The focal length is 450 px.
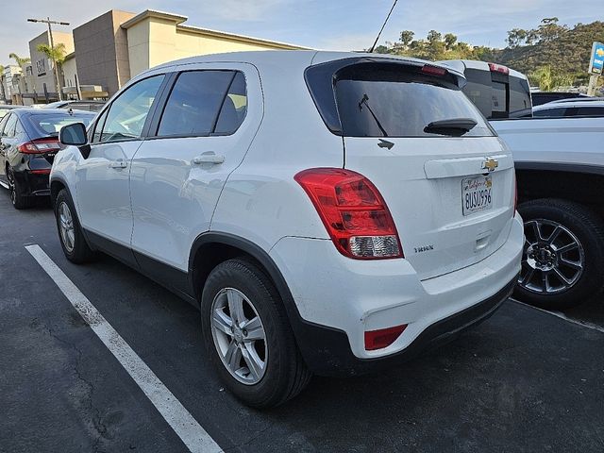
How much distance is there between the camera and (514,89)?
5320 mm

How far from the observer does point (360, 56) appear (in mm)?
2223

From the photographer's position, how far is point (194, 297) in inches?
105

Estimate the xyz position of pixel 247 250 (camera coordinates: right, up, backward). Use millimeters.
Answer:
(-252, -112, -2078)

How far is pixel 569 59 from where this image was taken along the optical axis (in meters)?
60.2

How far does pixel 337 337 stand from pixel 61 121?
7.24 m

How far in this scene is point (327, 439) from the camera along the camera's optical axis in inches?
83.7

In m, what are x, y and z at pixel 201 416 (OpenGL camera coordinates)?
(-0.51, -0.97, -2.27)

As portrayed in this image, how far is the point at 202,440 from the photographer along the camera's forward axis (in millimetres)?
2115

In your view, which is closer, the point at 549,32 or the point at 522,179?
the point at 522,179

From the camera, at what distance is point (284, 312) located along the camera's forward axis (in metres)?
2.03

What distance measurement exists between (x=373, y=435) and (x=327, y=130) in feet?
4.76

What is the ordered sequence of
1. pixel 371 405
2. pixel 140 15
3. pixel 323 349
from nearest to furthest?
pixel 323 349 < pixel 371 405 < pixel 140 15

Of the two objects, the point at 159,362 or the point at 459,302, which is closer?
the point at 459,302

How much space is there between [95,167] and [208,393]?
83.5 inches

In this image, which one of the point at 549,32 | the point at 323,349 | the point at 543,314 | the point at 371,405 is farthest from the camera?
the point at 549,32

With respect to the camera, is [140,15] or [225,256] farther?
[140,15]

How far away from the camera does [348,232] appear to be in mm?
1807

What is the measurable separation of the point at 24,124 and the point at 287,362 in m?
6.89

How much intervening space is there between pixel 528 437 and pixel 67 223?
14.0 ft

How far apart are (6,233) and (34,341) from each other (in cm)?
345

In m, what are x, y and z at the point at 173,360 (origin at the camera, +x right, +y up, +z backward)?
(-0.81, -0.84, -2.80)

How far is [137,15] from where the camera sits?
3594 centimetres
